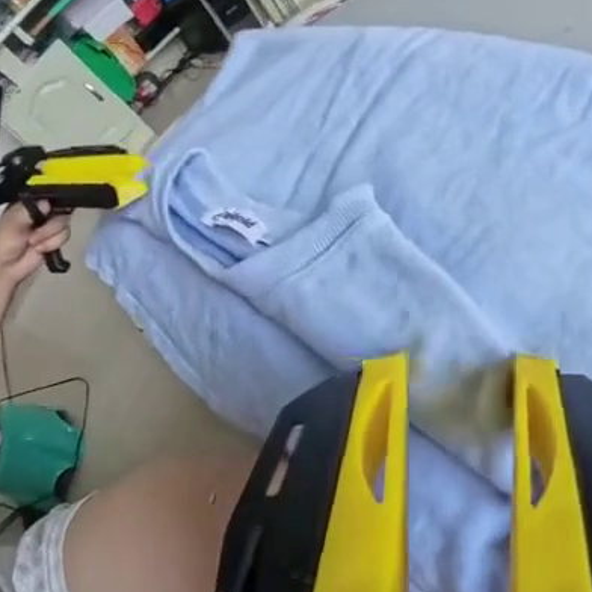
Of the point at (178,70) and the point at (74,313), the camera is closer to the point at (74,313).
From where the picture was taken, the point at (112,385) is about 2.0 metres away.
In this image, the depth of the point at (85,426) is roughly 2.0 metres.
